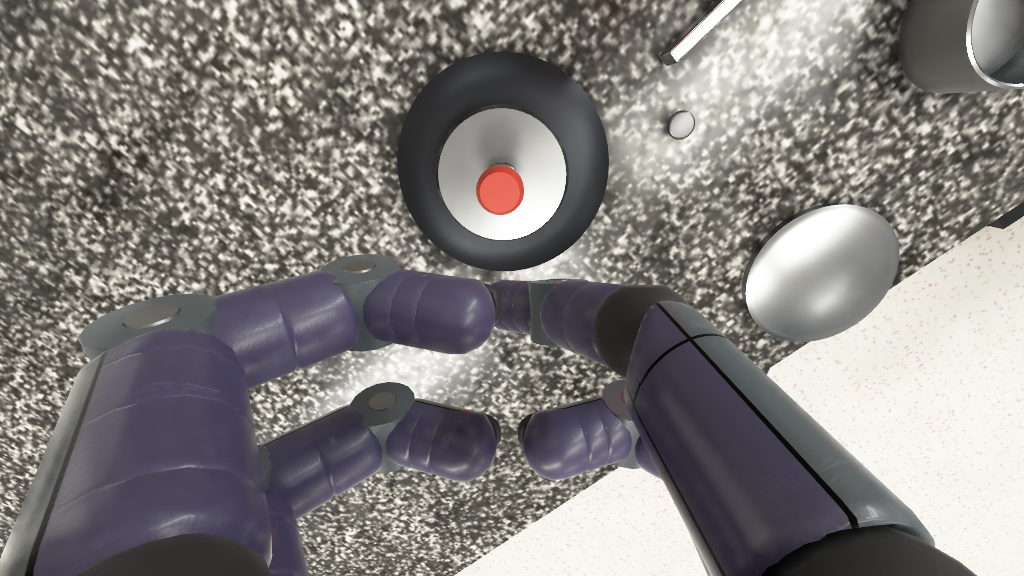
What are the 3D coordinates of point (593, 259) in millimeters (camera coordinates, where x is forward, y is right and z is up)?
(411, 83, 29)

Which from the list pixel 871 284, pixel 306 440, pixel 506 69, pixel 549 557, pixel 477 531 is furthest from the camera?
pixel 549 557

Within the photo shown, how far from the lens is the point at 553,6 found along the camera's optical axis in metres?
0.327

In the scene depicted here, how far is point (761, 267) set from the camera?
15.81 inches

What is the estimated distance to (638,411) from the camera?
0.069 metres

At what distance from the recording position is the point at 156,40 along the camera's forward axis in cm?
33.7

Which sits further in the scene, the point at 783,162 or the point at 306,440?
the point at 783,162

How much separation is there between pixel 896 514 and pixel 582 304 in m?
0.066

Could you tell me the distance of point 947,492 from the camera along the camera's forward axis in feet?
5.917

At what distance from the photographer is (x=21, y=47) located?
339mm

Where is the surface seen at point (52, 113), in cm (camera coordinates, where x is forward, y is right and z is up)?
(35.8, -40.9, 15.5)

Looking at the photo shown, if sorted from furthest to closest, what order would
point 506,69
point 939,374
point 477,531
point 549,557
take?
point 549,557
point 939,374
point 477,531
point 506,69

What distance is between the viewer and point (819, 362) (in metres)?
1.540

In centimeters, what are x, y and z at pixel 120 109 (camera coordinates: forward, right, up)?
(35.7, -34.8, 15.8)

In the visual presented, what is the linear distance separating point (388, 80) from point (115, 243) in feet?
1.071

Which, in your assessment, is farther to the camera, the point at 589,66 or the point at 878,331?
the point at 878,331

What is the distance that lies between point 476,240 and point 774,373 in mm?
1626

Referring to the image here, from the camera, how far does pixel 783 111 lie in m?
0.358

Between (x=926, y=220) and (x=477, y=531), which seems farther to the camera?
(x=477, y=531)

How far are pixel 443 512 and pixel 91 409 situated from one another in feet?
1.894

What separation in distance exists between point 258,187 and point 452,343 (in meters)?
0.385

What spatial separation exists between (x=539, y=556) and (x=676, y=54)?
87.86 inches

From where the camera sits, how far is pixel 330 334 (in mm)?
92
